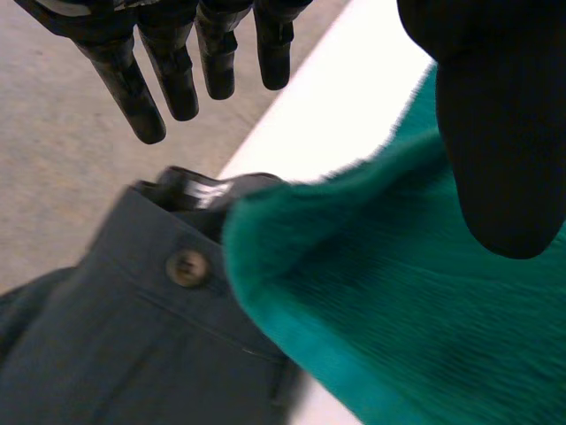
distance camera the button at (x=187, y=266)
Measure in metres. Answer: Close to 0.168 metres.
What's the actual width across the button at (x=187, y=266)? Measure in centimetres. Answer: I'd estimate 2.1 centimetres.
